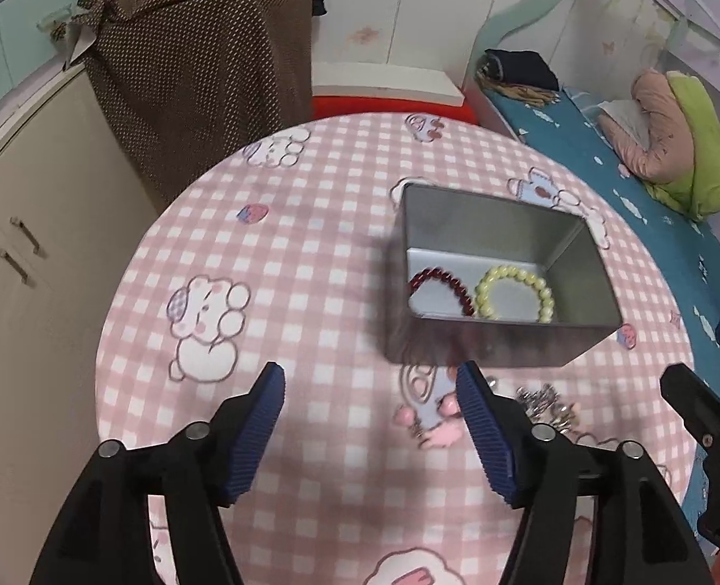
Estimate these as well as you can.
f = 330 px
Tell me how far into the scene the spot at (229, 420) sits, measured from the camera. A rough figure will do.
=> Approx. 8 centimeters
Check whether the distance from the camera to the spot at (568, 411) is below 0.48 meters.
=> Yes
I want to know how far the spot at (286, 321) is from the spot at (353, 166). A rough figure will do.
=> Approx. 17 centimeters
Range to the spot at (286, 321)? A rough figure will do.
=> Approx. 22 centimeters
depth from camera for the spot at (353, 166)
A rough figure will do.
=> Approx. 31 centimeters
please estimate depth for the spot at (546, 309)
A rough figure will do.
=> Approx. 23 centimeters
